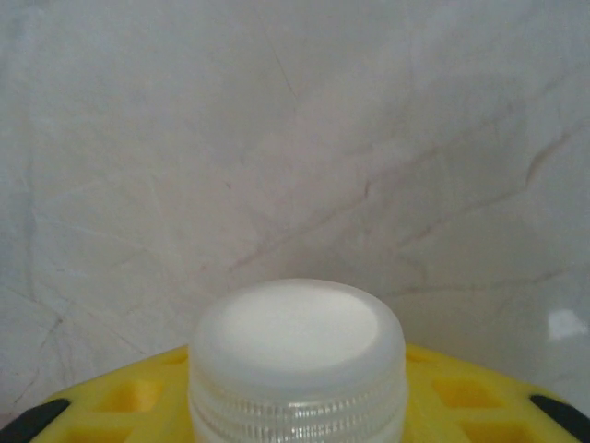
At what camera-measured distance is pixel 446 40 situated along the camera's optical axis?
0.078m

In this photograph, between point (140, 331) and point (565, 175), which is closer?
point (565, 175)

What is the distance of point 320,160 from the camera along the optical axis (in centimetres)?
9.4

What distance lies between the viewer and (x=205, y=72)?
0.100 metres

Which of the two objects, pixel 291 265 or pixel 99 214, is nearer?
pixel 291 265

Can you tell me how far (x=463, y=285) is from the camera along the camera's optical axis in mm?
88

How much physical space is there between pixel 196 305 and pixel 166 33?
0.272 ft

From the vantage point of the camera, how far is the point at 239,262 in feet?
0.361

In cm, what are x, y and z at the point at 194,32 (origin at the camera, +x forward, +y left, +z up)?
(9.8, 2.6, 5.2)

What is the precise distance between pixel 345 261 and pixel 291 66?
0.052 metres

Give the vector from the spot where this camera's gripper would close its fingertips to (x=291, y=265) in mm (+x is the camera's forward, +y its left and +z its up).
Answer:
(11, 1, 23)

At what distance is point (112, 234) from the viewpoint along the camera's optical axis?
12.7cm

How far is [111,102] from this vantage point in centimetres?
11.4

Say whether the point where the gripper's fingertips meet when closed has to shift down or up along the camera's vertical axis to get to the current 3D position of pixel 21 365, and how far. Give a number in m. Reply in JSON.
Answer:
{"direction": "down", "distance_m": 0.031}

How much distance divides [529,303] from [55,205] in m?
0.154

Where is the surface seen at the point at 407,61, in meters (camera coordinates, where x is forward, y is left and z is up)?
(0.081, -0.026, 0.036)

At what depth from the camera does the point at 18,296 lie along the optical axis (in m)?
0.156

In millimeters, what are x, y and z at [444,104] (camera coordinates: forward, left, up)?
(81, -34, 26)

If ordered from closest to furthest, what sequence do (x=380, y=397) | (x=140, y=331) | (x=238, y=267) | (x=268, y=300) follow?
1. (x=380, y=397)
2. (x=268, y=300)
3. (x=238, y=267)
4. (x=140, y=331)

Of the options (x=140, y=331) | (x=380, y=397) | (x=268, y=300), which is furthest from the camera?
(x=140, y=331)

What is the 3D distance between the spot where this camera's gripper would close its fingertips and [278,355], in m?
0.025

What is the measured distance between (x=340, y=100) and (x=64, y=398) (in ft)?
0.276

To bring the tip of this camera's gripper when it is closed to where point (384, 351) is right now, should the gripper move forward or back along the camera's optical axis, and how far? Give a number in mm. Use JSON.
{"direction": "back", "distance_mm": 22}

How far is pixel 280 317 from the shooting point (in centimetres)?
8.0

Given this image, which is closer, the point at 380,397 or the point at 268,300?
the point at 380,397

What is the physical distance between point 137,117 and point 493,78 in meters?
0.097

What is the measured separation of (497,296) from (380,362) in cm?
3.8
